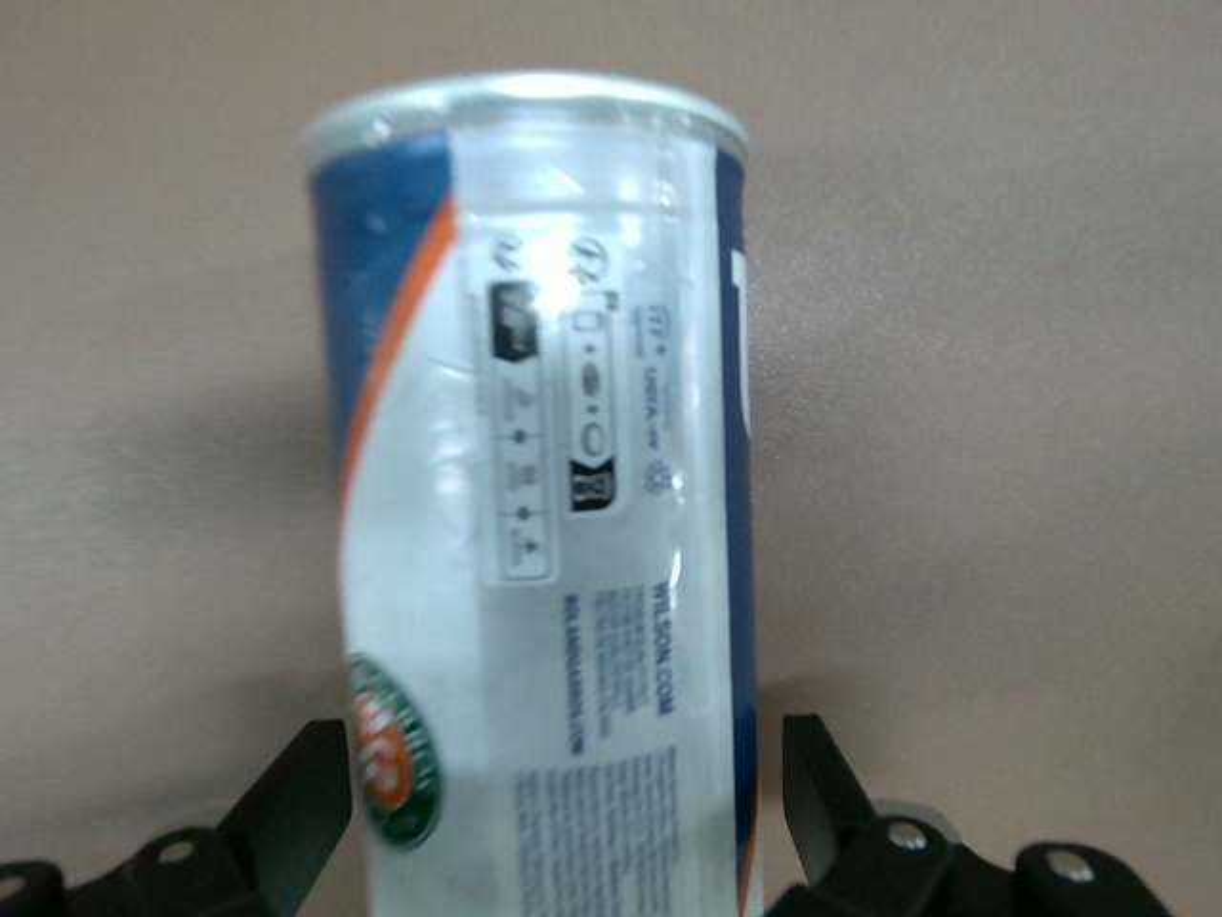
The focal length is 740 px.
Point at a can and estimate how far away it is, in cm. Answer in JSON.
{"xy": [531, 262], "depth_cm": 9.7}
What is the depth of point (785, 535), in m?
0.17
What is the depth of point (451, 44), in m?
0.16
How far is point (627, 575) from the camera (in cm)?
10.3
